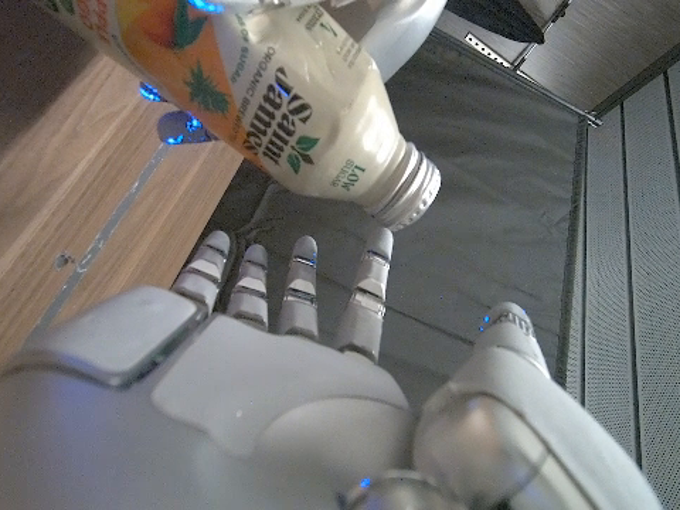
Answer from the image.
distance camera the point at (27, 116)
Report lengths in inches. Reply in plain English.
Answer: The point at (27, 116) appears at a camera distance of 6.9 in.
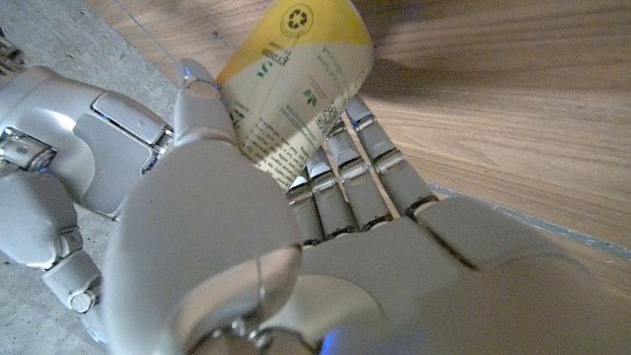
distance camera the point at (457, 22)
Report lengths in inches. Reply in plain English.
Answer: The point at (457, 22) appears at a camera distance of 4.9 in.
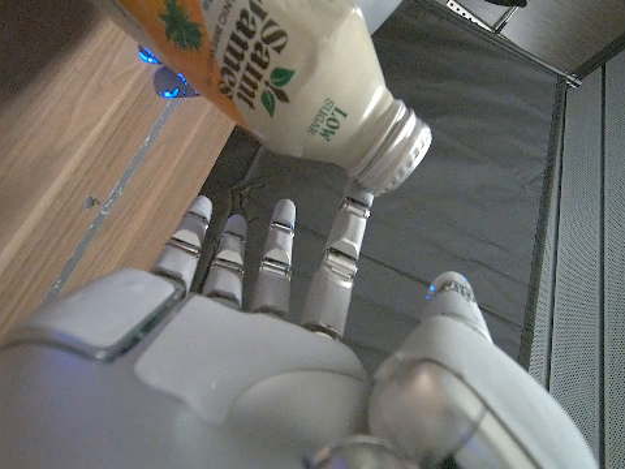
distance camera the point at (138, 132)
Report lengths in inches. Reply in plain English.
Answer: The point at (138, 132) appears at a camera distance of 11.7 in.
